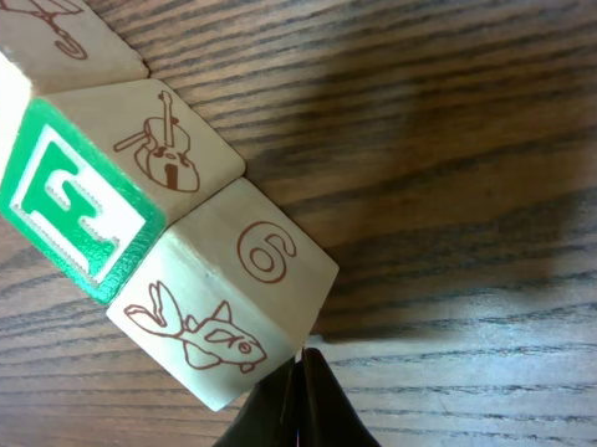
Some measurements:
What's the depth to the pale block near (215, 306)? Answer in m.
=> 0.067
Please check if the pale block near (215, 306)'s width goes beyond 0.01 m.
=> yes
